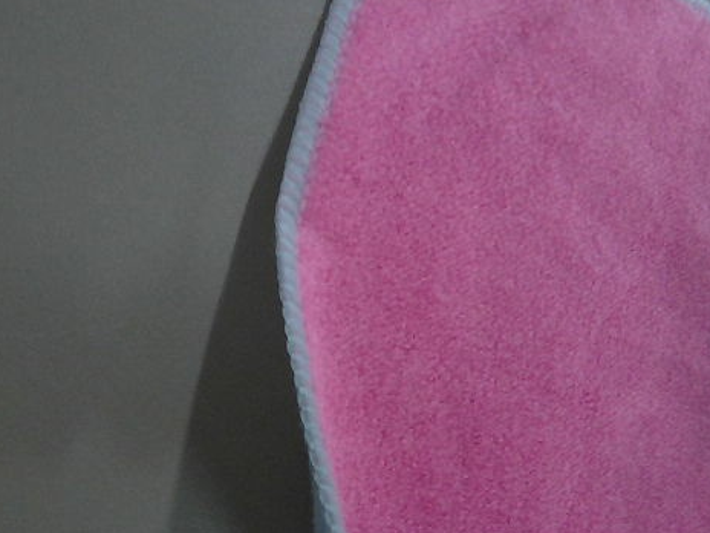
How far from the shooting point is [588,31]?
0.234 metres

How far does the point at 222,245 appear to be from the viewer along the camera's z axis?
186mm

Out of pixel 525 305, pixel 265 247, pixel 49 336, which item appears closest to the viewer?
pixel 49 336

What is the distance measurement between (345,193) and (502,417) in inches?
3.12

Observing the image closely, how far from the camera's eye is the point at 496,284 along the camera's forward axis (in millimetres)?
214

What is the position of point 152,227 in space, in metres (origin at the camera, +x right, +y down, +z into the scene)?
(-0.051, -0.010, 0.178)

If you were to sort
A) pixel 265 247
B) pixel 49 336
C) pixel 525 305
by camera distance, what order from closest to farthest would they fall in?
pixel 49 336 → pixel 265 247 → pixel 525 305

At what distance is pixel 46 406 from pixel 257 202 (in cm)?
7.4

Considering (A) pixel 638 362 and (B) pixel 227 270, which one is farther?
(A) pixel 638 362

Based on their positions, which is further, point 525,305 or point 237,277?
point 525,305

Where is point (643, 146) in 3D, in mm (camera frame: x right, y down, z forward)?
(94, -39, 241)

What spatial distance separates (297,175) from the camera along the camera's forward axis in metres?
0.190

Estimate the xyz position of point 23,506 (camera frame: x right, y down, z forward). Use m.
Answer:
(-0.080, 0.058, 0.163)

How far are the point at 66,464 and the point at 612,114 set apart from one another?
194 millimetres

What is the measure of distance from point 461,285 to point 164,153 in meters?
0.091

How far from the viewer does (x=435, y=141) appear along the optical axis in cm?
20.9

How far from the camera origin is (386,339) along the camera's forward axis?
0.644 ft

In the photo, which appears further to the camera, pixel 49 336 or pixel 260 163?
pixel 260 163

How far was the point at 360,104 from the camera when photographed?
0.200 m

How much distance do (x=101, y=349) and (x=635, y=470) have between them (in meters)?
0.169

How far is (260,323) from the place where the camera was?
189mm

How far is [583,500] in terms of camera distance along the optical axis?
21.6cm

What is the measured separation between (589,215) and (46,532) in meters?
0.182
